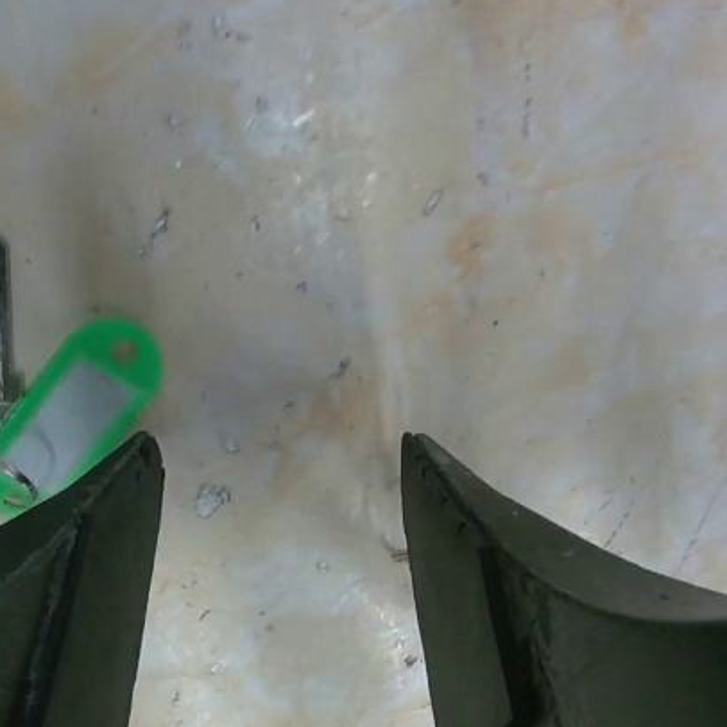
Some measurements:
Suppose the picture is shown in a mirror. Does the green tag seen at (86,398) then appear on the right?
Yes.

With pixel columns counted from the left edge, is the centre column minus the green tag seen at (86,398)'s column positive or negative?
Positive.

